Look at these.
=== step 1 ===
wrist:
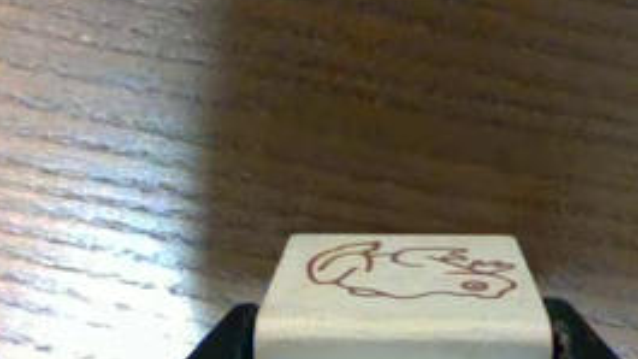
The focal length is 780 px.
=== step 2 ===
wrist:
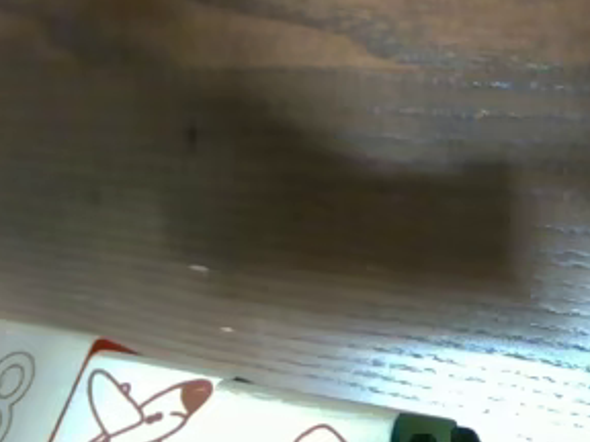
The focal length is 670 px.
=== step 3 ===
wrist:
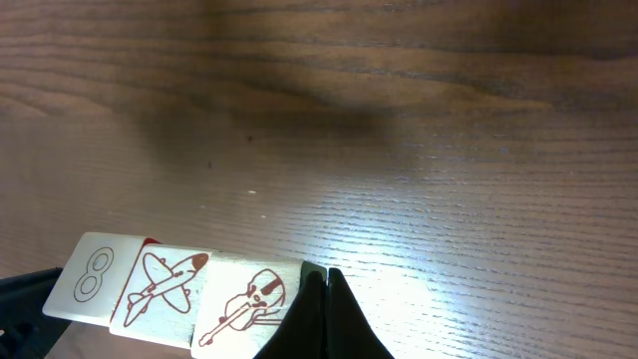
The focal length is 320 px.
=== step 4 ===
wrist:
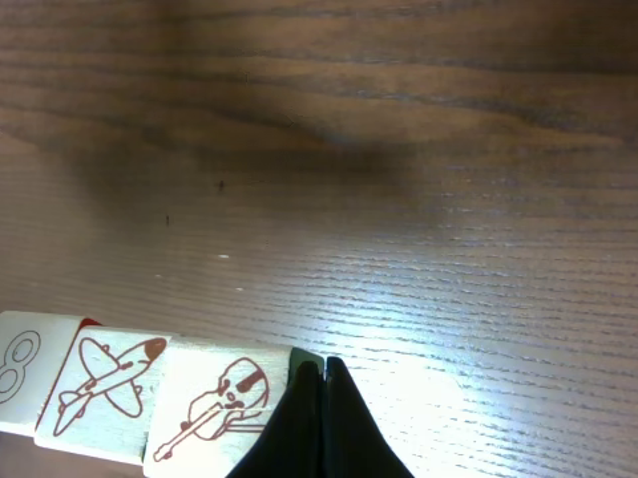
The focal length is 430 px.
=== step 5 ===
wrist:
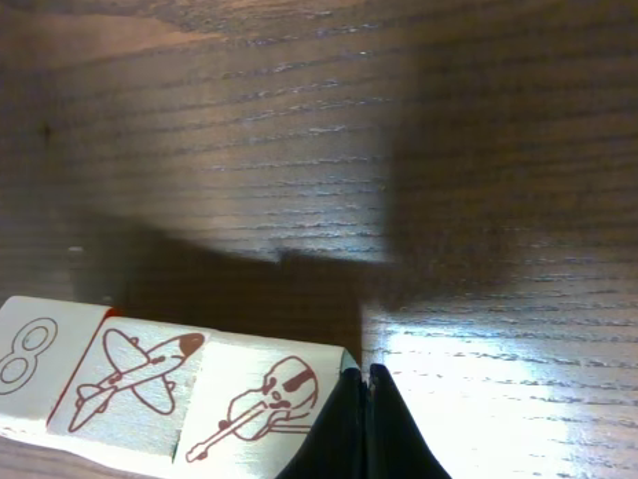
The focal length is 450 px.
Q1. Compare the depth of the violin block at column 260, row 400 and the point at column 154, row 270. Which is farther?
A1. The point at column 154, row 270.

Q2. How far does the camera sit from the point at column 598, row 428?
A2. 10.1 cm.

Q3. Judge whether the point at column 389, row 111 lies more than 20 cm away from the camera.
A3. No.

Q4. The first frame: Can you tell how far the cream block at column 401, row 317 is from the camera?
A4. 8.3 cm.

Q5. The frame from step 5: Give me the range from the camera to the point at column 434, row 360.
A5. 11.1 cm.

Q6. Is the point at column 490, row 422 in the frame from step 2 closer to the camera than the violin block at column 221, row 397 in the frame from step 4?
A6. No.

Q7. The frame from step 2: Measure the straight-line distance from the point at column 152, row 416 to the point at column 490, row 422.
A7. 7.6 cm.

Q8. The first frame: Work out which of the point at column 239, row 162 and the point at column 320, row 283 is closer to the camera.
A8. The point at column 320, row 283.

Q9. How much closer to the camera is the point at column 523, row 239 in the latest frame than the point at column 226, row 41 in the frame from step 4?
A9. 10.4 cm.

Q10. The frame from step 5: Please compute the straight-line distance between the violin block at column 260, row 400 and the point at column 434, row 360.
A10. 4.5 cm.

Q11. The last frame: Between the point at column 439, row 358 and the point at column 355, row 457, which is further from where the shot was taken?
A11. The point at column 439, row 358.

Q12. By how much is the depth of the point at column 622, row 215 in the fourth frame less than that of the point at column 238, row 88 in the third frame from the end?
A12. 5.9 cm.

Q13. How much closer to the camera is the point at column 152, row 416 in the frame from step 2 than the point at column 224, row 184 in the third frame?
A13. 10.4 cm.

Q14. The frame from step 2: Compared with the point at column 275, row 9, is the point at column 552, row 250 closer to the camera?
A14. Yes.

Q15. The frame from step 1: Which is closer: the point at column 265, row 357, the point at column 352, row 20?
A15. The point at column 265, row 357.

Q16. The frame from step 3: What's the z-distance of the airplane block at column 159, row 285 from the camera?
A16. 11.3 cm.

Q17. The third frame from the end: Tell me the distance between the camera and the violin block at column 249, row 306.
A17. 10.5 cm.

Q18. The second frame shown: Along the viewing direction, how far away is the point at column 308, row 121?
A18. 16.3 cm.

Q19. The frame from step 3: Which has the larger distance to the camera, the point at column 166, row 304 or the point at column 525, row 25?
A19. The point at column 525, row 25.

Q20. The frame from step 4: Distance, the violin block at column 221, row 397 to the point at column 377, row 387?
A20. 10.6 cm.

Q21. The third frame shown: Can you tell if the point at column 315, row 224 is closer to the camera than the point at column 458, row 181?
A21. No.

